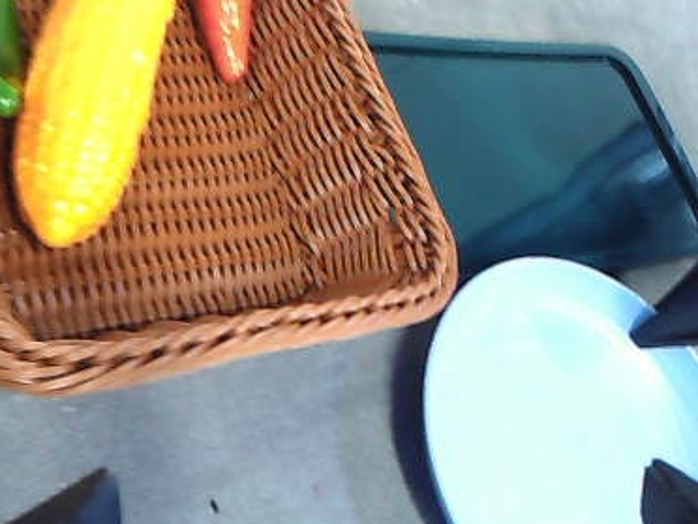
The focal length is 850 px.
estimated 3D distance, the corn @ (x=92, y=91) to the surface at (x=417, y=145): 0.199 m
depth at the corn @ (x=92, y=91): 0.319 m
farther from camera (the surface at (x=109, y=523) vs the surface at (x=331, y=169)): the surface at (x=331, y=169)
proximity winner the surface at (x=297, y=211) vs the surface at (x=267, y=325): the surface at (x=267, y=325)
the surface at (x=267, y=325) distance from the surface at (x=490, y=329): 0.166 m
